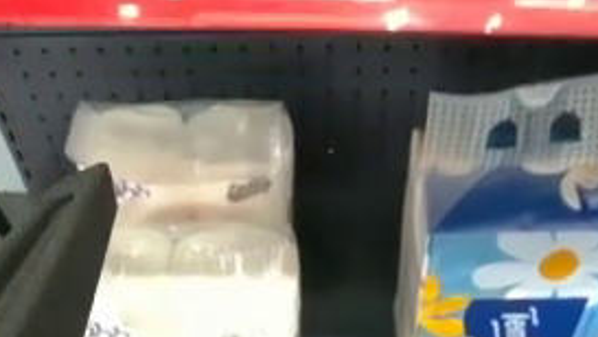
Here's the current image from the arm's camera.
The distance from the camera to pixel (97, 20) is 23.3 cm.
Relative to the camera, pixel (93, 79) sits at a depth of 66.1 cm.
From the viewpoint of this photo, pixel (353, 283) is 63.5 cm away.
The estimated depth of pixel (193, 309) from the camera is 45.5 cm.
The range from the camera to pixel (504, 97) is 41.7 cm.
